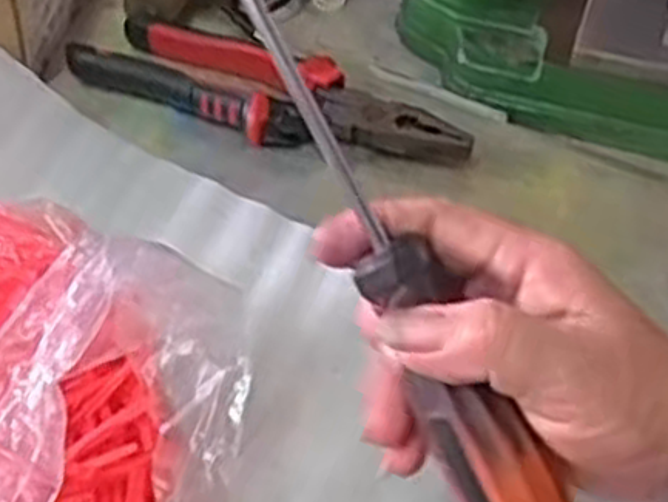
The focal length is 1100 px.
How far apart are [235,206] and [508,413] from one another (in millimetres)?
258

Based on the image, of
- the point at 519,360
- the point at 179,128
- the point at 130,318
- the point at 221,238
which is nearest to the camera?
the point at 519,360

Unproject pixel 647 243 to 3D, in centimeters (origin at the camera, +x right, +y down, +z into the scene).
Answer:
(14.9, -0.4, 53.4)

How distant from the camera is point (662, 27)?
598mm

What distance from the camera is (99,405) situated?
1.340 ft

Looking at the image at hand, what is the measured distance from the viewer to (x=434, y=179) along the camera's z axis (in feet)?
1.88

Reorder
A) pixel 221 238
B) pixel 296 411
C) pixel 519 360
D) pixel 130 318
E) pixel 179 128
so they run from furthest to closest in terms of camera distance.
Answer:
pixel 179 128
pixel 221 238
pixel 296 411
pixel 130 318
pixel 519 360

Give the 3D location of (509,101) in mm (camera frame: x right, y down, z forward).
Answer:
(98, -84, 619)

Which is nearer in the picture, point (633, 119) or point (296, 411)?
point (296, 411)

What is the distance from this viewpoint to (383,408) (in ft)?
1.11

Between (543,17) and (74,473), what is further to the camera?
(543,17)

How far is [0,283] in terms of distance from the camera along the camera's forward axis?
1.340 feet

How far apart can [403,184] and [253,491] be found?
20.7 centimetres

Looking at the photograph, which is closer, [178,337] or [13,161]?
[178,337]

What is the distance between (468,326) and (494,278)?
0.03 metres

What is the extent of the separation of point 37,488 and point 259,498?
0.411 feet

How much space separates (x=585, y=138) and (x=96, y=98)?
27.2 cm

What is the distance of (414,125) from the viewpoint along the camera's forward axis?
1.873 feet

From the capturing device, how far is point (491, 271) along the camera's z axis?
32.4 cm

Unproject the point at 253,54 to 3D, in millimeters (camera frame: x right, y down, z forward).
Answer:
(-45, -109, 606)

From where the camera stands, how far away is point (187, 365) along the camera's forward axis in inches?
15.83

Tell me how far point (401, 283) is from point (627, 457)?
78 millimetres

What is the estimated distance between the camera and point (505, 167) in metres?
0.57
